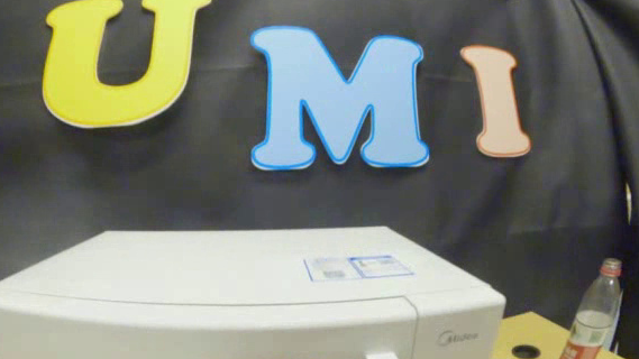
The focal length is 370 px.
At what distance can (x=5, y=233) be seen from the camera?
48.6cm

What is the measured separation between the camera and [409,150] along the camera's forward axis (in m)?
0.710

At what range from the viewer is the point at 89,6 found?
0.555 m

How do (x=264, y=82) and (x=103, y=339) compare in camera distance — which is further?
(x=264, y=82)

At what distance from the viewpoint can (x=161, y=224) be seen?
59.5 cm

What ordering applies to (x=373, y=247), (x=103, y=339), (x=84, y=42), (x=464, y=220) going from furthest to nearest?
(x=464, y=220), (x=84, y=42), (x=373, y=247), (x=103, y=339)

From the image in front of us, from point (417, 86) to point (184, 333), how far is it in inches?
27.57

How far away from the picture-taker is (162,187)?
23.50 inches

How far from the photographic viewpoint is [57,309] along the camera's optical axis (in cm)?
18.4

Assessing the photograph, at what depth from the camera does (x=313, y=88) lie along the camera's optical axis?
668mm

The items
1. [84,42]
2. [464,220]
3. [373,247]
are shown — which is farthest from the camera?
[464,220]

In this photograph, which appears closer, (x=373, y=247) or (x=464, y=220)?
(x=373, y=247)

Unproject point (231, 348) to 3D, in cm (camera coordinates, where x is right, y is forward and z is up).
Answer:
(-5.4, 20.0, -12.2)

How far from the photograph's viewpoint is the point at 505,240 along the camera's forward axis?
744mm

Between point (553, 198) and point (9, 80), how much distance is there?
1277mm

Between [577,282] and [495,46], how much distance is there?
75.6 cm

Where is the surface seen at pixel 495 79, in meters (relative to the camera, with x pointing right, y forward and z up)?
(0.439, 0.786, 0.288)

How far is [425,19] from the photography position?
0.756 meters

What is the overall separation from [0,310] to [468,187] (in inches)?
31.88

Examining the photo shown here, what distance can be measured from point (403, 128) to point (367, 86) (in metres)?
0.119

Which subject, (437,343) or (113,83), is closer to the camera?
(437,343)

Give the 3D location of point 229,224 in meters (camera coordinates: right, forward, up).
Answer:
(-0.162, 0.628, -0.092)

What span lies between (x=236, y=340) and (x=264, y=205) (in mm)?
452
